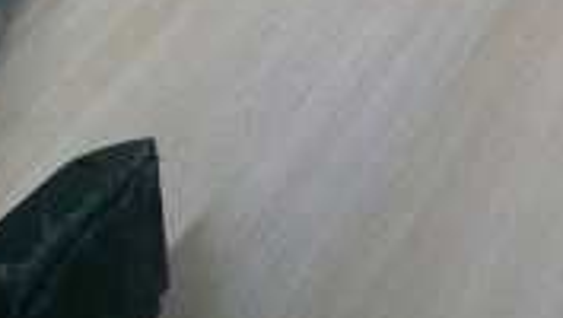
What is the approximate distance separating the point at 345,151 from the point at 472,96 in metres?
0.024

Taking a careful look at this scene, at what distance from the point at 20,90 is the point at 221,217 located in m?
0.044

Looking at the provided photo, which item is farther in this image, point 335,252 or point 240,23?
point 240,23

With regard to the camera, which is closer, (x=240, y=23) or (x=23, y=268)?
(x=23, y=268)

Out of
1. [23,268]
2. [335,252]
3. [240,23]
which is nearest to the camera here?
[23,268]

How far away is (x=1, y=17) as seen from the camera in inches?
5.26

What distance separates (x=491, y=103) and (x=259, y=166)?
41 mm

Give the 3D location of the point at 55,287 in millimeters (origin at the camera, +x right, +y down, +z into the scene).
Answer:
(-20, 12, 67)

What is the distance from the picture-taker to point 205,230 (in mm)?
112

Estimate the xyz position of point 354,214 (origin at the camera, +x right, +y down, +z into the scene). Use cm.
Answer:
(1.2, 0.9, 11.0)

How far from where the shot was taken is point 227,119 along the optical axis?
12.0 cm

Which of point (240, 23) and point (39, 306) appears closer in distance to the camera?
point (39, 306)

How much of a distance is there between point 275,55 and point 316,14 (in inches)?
0.46

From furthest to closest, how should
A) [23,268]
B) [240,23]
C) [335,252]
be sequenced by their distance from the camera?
[240,23] → [335,252] → [23,268]

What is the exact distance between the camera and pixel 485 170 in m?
0.111

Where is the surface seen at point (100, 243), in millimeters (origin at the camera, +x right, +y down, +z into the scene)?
(-18, 9, 74)

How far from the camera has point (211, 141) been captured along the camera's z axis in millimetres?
119

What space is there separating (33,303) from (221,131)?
59 millimetres

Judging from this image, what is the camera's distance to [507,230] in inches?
4.18

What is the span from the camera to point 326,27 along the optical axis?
0.126 m

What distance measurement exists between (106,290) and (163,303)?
0.110 ft

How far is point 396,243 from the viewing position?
10.8 cm

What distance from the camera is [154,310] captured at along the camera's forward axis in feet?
0.305
